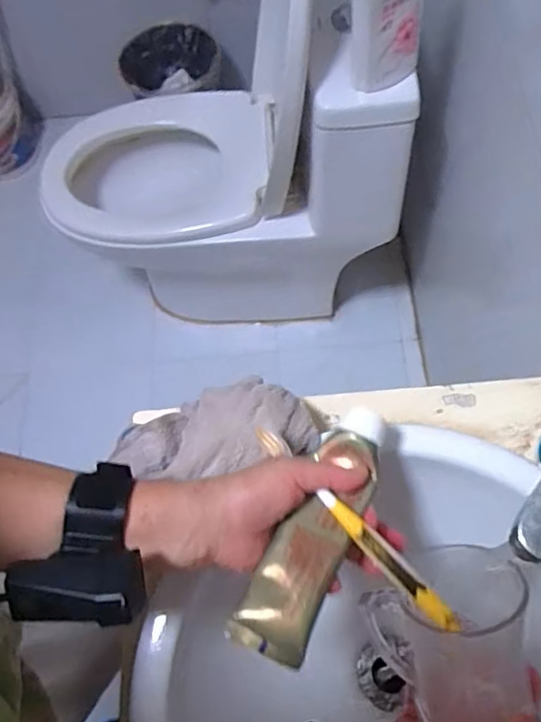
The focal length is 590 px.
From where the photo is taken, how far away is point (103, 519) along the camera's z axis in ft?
1.209

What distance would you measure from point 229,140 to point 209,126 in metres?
0.047

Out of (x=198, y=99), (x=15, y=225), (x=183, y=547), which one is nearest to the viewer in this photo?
(x=183, y=547)

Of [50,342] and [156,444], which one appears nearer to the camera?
[156,444]

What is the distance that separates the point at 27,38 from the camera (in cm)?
145.2

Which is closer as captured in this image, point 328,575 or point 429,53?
point 328,575

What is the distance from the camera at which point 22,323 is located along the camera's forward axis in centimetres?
150.3

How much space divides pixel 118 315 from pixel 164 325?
117mm

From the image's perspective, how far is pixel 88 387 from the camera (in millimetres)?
1449

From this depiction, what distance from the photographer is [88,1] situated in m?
1.402

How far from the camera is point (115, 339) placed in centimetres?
147.5

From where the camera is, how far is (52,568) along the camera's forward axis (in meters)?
0.351

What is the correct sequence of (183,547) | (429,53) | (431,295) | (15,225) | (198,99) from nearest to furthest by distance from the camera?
(183,547) → (429,53) → (198,99) → (431,295) → (15,225)

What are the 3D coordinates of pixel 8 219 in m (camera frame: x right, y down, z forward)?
(-0.667, -0.362, 1.564)

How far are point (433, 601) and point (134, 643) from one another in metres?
0.217

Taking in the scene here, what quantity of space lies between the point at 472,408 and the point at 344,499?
0.174 meters

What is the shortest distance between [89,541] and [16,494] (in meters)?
0.052

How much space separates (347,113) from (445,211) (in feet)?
1.537

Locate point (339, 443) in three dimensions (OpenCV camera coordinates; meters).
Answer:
(0.050, 0.059, 0.421)

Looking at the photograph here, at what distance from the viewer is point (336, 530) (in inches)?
15.61

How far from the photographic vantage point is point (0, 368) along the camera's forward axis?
1447 mm

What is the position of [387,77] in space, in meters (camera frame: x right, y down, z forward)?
(0.157, -0.376, 0.778)

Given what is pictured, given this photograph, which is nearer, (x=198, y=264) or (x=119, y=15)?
(x=198, y=264)
